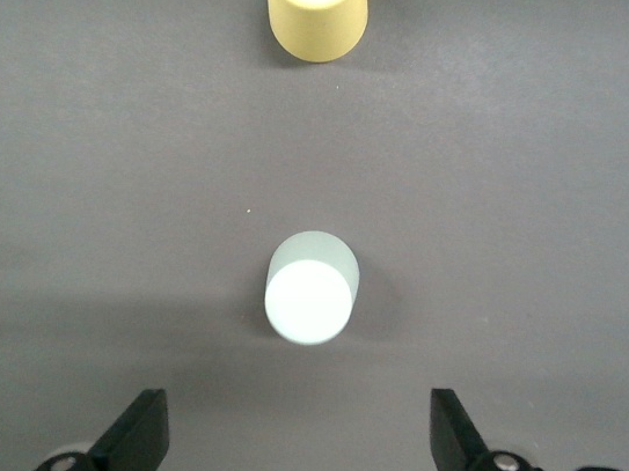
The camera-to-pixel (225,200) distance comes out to 14 inches.
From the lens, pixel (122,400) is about 15 inches away.
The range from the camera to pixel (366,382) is 15 inches.
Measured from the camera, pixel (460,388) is 15 inches away.
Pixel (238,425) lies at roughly 15 inches from the camera.
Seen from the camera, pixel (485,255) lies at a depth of 14 inches.
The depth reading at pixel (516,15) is 14 inches.
